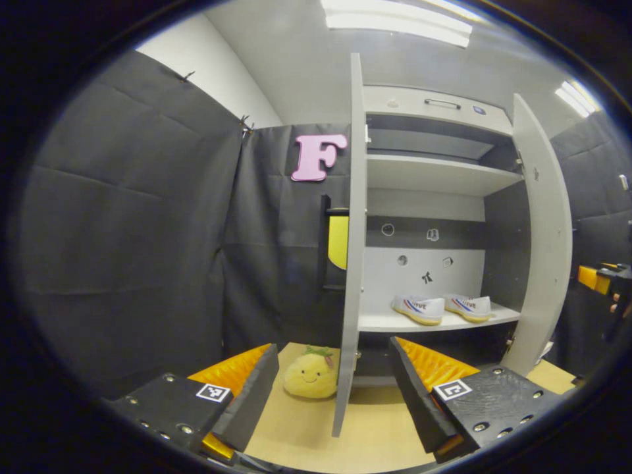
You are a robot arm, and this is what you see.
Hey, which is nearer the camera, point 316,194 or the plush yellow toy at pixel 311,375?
plush yellow toy at pixel 311,375
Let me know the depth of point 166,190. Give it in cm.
71.7
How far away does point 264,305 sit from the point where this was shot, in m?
1.108
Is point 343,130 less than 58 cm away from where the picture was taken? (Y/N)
N
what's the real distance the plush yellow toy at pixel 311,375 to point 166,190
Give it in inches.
39.2
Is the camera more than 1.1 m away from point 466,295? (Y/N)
N
